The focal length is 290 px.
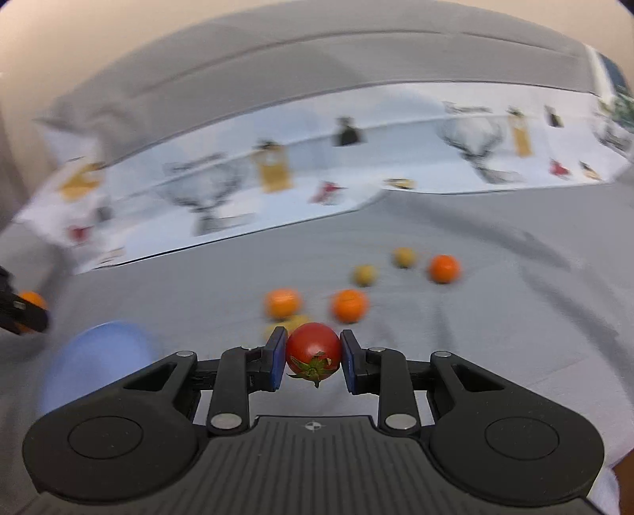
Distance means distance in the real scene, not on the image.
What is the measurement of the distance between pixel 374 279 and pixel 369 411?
168mm

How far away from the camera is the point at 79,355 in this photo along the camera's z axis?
0.29m

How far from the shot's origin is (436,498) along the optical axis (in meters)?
0.03

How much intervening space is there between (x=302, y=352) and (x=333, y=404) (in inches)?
5.34

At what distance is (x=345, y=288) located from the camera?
1.126ft

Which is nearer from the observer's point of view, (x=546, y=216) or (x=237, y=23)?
(x=546, y=216)

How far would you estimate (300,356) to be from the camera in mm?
121

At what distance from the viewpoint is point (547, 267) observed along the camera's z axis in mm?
289

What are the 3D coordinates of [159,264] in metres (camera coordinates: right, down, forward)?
(-0.267, -0.002, 0.457)

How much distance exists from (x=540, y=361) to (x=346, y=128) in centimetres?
50.3

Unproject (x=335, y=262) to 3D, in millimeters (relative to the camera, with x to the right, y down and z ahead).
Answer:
(26, -5, 383)

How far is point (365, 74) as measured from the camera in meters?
0.48

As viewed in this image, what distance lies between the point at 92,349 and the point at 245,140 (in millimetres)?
453

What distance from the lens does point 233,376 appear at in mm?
78

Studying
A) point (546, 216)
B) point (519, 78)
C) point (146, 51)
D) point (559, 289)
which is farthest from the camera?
point (519, 78)

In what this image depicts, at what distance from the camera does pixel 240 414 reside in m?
0.06

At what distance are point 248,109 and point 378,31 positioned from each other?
31.3 centimetres

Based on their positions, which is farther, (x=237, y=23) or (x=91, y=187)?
(x=91, y=187)

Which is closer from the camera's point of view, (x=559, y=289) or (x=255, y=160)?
(x=559, y=289)

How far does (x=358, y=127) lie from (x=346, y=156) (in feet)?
0.21

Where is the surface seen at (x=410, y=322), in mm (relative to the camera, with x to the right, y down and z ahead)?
(95, 57, 283)

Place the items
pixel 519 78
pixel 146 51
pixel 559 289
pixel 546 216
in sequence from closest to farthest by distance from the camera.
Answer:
1. pixel 559 289
2. pixel 546 216
3. pixel 146 51
4. pixel 519 78

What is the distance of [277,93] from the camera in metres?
0.49
